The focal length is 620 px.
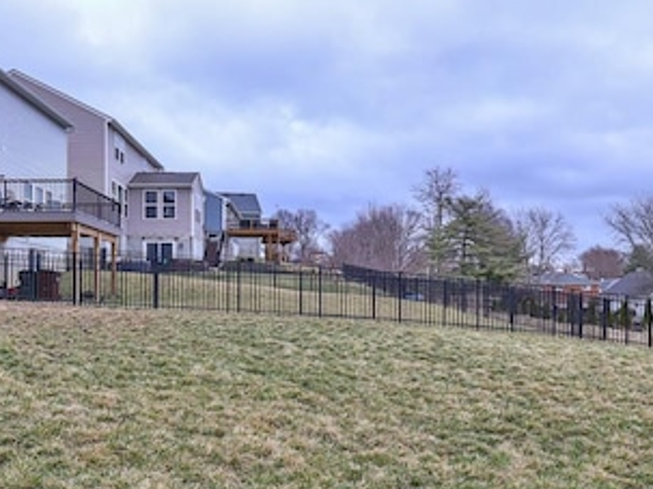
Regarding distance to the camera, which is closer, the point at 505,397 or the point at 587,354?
the point at 505,397

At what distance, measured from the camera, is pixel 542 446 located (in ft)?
16.9

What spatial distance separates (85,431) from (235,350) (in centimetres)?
322

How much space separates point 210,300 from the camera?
1778 centimetres

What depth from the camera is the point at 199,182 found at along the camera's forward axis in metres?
34.5

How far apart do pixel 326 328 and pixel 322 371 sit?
290cm

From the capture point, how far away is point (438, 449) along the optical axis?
504cm

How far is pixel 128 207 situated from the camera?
3245cm

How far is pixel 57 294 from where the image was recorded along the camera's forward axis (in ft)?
52.6

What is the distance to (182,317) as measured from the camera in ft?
34.2

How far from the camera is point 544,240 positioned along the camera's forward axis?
5821 cm

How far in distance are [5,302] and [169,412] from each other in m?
8.56

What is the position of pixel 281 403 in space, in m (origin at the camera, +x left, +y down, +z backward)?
(0.44, 1.58, -5.95)

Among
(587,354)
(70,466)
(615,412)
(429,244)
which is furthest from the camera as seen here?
(429,244)

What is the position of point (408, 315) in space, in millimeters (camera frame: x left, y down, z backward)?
(-2284, 2010, -16874)

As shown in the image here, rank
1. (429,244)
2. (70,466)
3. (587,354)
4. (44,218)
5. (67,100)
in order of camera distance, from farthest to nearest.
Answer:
(429,244), (67,100), (44,218), (587,354), (70,466)

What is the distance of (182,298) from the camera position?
696 inches

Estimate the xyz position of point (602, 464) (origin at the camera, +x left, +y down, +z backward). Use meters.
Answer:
(-2.25, 1.79, -4.76)

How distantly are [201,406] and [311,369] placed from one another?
5.94 ft

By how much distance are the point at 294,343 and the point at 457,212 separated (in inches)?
1187

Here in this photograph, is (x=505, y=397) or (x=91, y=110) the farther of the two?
(x=91, y=110)

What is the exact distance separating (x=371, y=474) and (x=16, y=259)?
1890 cm

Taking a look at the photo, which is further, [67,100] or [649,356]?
[67,100]
